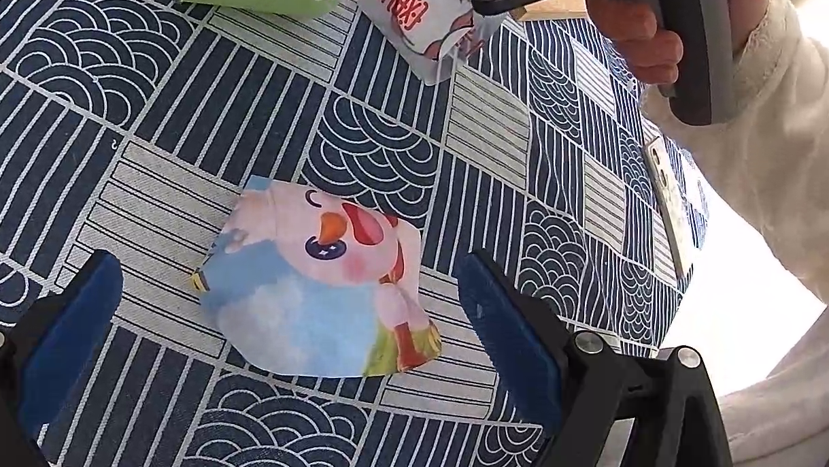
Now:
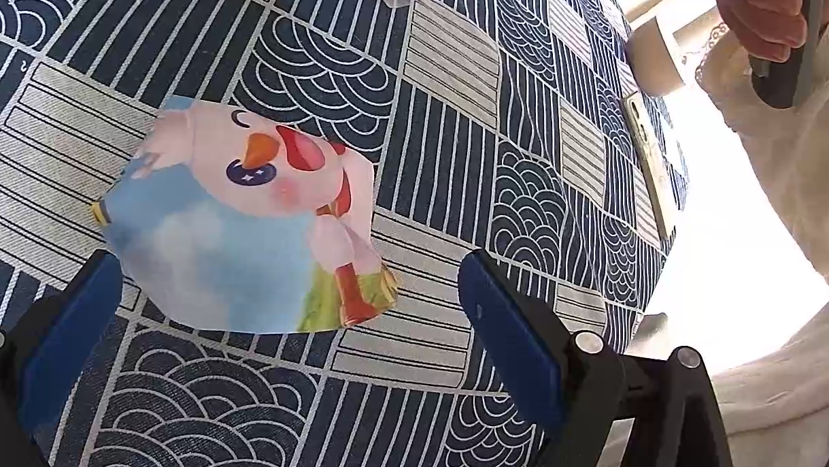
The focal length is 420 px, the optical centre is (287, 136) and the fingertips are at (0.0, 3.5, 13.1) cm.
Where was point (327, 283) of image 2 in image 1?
[388, 339]
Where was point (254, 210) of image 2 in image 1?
[329, 280]
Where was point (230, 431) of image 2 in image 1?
[294, 456]
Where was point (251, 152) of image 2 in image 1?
[325, 230]
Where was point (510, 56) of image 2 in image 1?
[539, 117]
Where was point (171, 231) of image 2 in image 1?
[258, 296]
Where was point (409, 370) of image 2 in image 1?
[444, 404]
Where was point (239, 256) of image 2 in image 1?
[314, 317]
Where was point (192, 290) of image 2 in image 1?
[278, 344]
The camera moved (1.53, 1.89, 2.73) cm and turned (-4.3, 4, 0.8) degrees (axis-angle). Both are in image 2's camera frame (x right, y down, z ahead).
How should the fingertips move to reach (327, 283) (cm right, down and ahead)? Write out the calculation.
In image 1: (388, 339)
Lens distortion: too large to triangulate
Estimated depth ≈ 11.1 cm
Right of the camera ≈ 1.1 cm
Down from the camera ≈ 4.1 cm
From the fingertips = (right, down, depth) - fingertips = (1.1, 4.1, 11.1) - (0.0, 3.5, 13.1) = (1.1, 0.6, -2.0) cm
Between the fingers? yes
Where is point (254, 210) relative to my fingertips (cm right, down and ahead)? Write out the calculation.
In image 1: (329, 280)
Lens distortion: small
With the camera's turn undone = (329, 280) rotated by (4.3, -4, -0.8) degrees = (301, 245)
Shift in x = 301 - 254 = 47 px
Pixels from centre = 301 - 287 = 14 px
Depth = (focal length * move right - pixels from centre * move ahead) / shift = (420 * 1.53 - 14 * 2.73) / 47 = (642.6 - 38.22) / 47 = 604.38 / 47 = 12.9 cm
Right of the camera = (x - centre x) * depth / focal length = (254 - 287) * 12.9 / 420 = -1.0 cm
Down from the camera = (y - centre y) * depth / focal length = (210 - 136) * 12.9 / 420 = 2.3 cm
From the fingertips = (right, down, depth) - fingertips = (-1.0, 2.3, 12.9) - (0.0, 3.5, 13.1) = (-1.0, -1.2, -0.2) cm
Between the fingers? maybe
